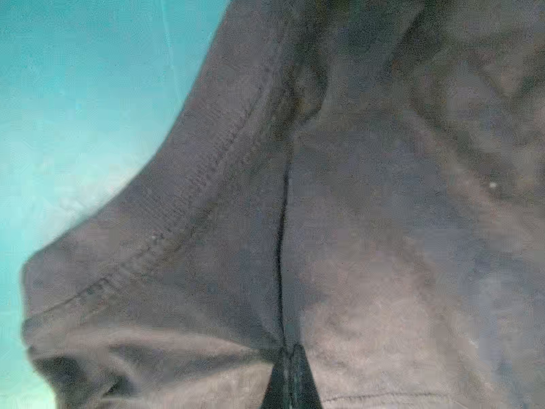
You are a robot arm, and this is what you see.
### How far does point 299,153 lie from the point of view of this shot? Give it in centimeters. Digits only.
8.5

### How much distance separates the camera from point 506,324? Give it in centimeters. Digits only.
10.1

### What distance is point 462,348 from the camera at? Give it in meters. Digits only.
0.105

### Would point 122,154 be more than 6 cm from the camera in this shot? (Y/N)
Y

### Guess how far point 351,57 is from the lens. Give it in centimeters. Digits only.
7.4

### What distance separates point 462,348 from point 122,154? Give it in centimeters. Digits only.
17.1

